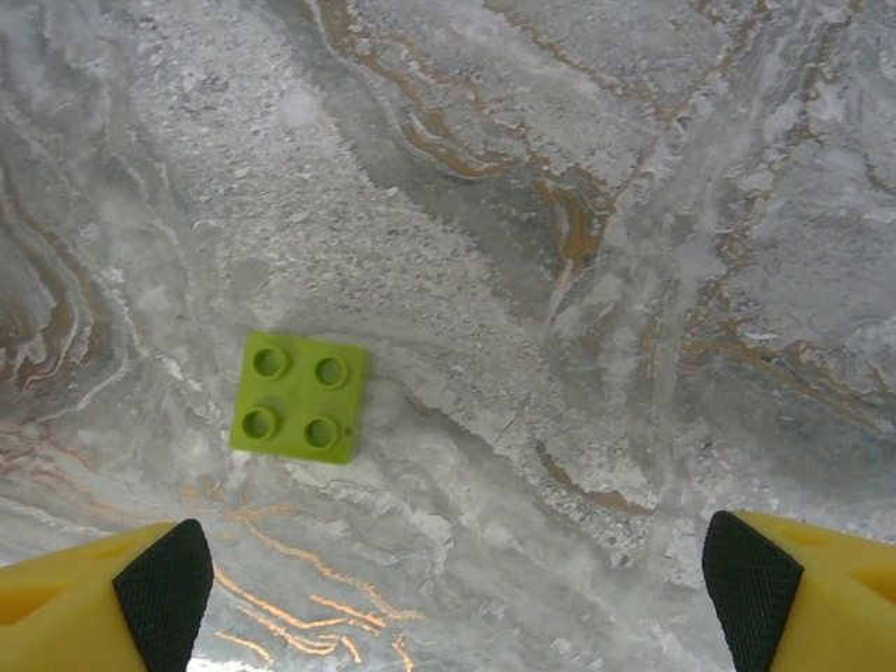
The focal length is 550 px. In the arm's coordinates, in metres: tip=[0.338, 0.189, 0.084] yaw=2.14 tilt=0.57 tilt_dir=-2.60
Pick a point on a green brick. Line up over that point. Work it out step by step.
Green brick: pixel (301, 394)
Going straight down, the gripper lands at: (450, 487)
Gap right in the picture ≈ -0.039 m
Gap up in the picture ≈ 0.028 m
Picture right, in the arm's axes = (cos(yaw), sin(yaw)) = (cos(2.14), sin(2.14)) = (-0.539, 0.842)
Picture up, in the arm's axes = (-sin(yaw), cos(yaw)) = (-0.842, -0.539)
Move = gap right * picture right + gap up * picture up = -0.039 * (-0.539, 0.842) + 0.028 * (-0.842, -0.539) = (-0.003, -0.048) m
Target = tip + move = (0.338, 0.189) + (-0.003, -0.048) = (0.335, 0.141) m
Distance to move = sqrt((-0.003)^2 + (-0.048)^2) = 0.048 m
Lined up before moving (within 0.02 m)? 0.048 >= 0.02, so no
